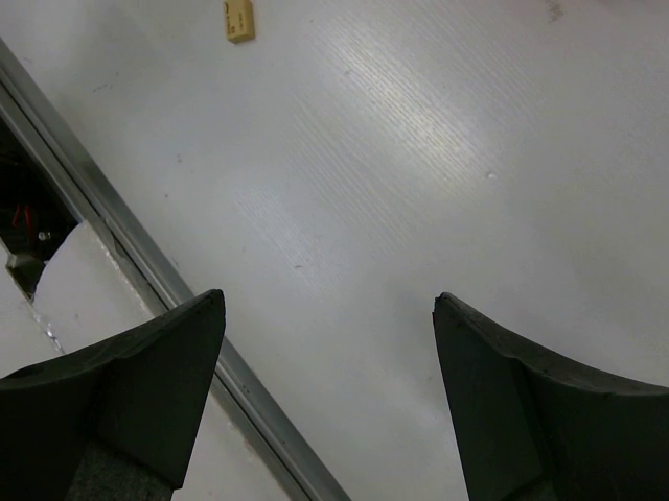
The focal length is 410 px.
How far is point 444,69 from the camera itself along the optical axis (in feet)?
1.01

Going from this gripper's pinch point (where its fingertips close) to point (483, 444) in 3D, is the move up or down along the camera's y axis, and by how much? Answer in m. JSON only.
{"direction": "down", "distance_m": 0.027}

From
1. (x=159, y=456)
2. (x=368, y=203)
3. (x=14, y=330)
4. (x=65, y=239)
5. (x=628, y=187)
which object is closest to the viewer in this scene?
(x=159, y=456)

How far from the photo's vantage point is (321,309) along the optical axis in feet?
1.19

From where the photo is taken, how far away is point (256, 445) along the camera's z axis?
40.3 centimetres

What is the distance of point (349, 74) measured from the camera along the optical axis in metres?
0.33

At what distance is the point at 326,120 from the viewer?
344 millimetres

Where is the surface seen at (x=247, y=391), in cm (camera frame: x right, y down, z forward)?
(-9.6, 14.3, 40.6)

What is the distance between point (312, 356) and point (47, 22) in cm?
46.2

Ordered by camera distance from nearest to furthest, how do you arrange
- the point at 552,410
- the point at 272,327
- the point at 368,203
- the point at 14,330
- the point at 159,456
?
the point at 552,410 → the point at 159,456 → the point at 368,203 → the point at 272,327 → the point at 14,330

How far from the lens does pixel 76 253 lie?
453mm

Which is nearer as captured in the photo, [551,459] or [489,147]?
[551,459]

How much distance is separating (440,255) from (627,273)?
127 millimetres

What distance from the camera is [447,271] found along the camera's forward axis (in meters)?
0.32

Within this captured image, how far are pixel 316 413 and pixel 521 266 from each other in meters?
0.22

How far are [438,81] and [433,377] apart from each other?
23.2cm

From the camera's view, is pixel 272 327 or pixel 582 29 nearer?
pixel 582 29

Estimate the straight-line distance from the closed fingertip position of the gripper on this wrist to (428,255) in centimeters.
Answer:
19.1

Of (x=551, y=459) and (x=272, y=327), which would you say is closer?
(x=551, y=459)

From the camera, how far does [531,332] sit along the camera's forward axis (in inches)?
11.94

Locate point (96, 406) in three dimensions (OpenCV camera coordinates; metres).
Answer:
(-0.045, 0.029, 0.074)

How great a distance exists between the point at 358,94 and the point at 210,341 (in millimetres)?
258

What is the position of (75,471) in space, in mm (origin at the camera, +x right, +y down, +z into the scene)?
(-47, 39, 71)

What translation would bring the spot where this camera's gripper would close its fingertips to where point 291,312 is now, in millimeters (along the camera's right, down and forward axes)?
(-42, 40, 224)

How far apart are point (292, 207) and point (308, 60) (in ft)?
0.41

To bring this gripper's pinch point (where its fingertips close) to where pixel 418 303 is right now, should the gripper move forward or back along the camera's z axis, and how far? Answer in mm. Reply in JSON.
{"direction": "forward", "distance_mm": 182}

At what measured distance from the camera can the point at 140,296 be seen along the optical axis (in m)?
0.43
